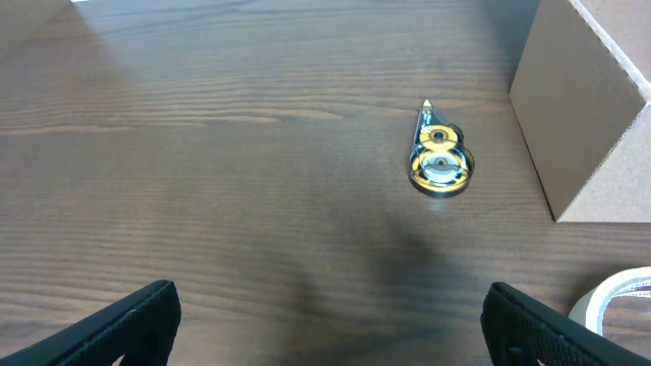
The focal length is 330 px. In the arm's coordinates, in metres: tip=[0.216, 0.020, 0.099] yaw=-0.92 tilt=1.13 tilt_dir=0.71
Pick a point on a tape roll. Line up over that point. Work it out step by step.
Tape roll: pixel (627, 284)
Going straight down, the gripper lands: below the picture
Gap right in the picture: about 0.145 m
Gap up in the picture: about 0.032 m
Picture right, in the arm's axes = (cos(yaw), sin(yaw)) = (cos(-0.92), sin(-0.92)) = (0.606, -0.796)
Picture up, in the arm's axes = (-sin(yaw), cos(yaw)) = (0.796, 0.606)
Move = gap right * picture right + gap up * picture up = 0.145 * (0.606, -0.796) + 0.032 * (0.796, 0.606) = (0.113, -0.096) m
Goal = tip + move = (0.216, 0.020) + (0.113, -0.096) = (0.329, -0.076) m
Length of the move = sqrt(0.113^2 + (-0.096)^2) = 0.148 m
Lined up before the move (within 0.02 m)? 0.148 >= 0.02, so no
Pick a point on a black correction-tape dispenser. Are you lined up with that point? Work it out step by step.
Black correction-tape dispenser: pixel (441, 162)
Going straight down, the gripper lands: below the picture
Gap right in the picture: about 0.073 m
Gap up in the picture: about 0.133 m
Picture right, in the arm's axes = (cos(yaw), sin(yaw)) = (cos(-0.92), sin(-0.92)) = (0.606, -0.796)
Picture up, in the arm's axes = (-sin(yaw), cos(yaw)) = (0.796, 0.606)
Move = gap right * picture right + gap up * picture up = 0.073 * (0.606, -0.796) + 0.133 * (0.796, 0.606) = (0.150, 0.022) m
Goal = tip + move = (0.216, 0.020) + (0.150, 0.022) = (0.366, 0.042) m
Length of the move = sqrt(0.150^2 + 0.022^2) = 0.152 m
Lined up (within 0.02 m)? 0.152 >= 0.02, so no
